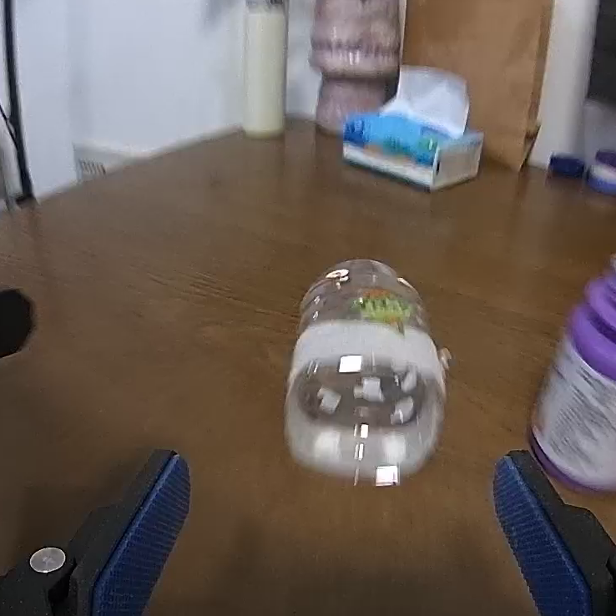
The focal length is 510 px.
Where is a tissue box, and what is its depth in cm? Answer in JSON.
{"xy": [393, 144], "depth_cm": 54.2}
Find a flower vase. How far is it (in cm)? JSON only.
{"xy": [356, 24], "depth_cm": 62.5}
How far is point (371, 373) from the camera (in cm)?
19.4
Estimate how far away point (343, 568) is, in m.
0.18
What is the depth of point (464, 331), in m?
0.32
